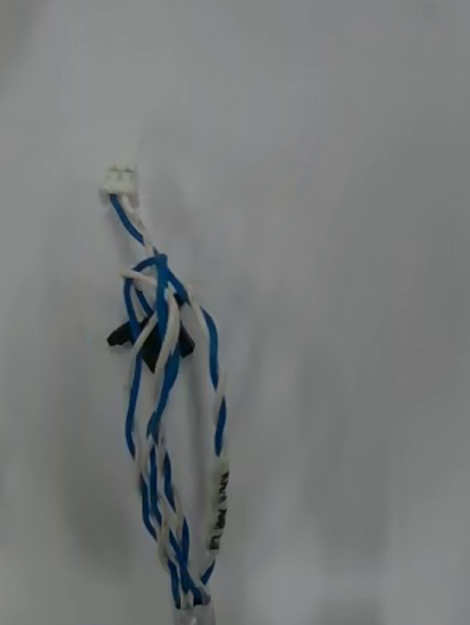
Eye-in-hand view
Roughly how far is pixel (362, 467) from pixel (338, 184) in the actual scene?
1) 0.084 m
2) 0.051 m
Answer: 2
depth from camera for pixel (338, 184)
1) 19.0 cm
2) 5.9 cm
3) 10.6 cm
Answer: 3
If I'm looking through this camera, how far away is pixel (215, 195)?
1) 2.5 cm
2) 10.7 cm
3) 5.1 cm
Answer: 2
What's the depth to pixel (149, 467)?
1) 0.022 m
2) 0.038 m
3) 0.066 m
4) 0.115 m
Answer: 4
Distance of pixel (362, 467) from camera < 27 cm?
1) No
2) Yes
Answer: 2
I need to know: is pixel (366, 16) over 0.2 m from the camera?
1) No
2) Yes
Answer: 1
